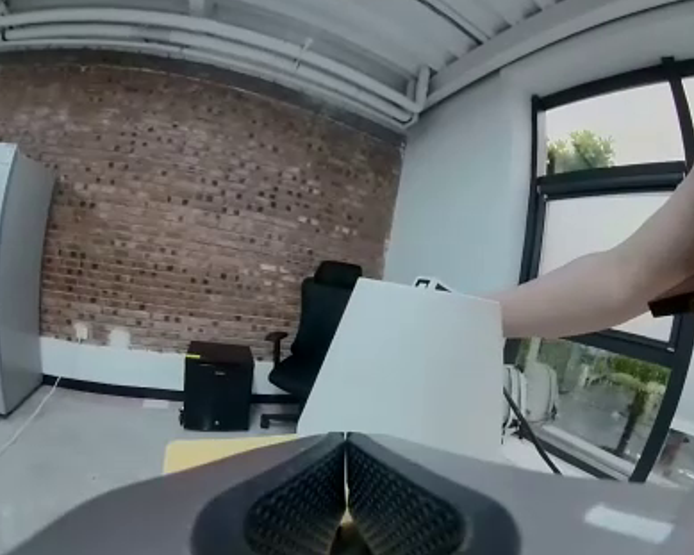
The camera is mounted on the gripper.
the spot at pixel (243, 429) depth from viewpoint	1.5 m.
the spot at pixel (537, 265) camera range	1.4 m.
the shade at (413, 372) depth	0.2 m.
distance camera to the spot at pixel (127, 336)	1.5 m.
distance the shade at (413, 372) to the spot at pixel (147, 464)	1.6 m.
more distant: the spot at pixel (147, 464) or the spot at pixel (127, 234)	The spot at pixel (127, 234).
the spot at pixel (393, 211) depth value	2.4 m.
